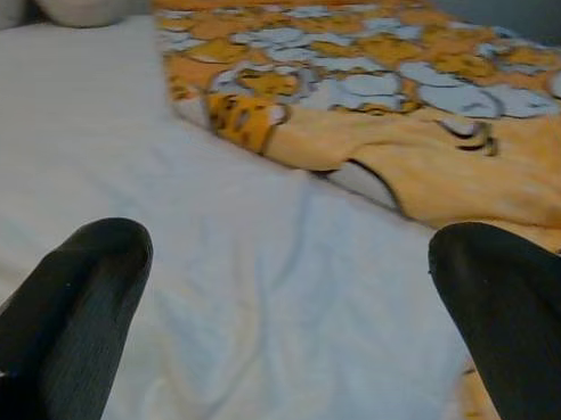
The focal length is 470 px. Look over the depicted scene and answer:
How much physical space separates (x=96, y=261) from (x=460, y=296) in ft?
0.230

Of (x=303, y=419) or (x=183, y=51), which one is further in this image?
(x=183, y=51)

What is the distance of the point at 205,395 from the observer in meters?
0.282

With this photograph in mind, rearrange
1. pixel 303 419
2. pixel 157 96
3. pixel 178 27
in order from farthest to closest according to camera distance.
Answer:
pixel 178 27 → pixel 157 96 → pixel 303 419

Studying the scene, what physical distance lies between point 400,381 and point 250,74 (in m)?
0.557

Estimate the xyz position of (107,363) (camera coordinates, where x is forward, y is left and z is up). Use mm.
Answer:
(81, 30, -27)

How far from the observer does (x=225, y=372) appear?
29.4 centimetres

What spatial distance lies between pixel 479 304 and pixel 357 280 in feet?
0.942

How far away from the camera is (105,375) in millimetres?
81

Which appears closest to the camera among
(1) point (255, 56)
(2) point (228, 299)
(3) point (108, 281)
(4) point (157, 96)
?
(3) point (108, 281)

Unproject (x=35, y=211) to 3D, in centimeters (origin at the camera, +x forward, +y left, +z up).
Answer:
(42.9, 23.1, -0.1)

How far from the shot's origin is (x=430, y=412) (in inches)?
11.46

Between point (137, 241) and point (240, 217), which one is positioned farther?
point (240, 217)

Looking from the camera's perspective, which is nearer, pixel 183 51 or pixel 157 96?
pixel 157 96

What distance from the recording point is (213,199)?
45.5 centimetres

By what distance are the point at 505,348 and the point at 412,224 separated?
357 mm

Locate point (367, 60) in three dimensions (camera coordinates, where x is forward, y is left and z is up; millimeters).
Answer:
(837, -156, 268)

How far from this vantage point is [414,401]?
0.295 meters

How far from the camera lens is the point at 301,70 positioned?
775mm

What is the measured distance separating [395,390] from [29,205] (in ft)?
1.188

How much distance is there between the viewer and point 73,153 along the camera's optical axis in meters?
0.530

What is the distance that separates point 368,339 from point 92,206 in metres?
0.280

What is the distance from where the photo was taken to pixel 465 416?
28.3 cm
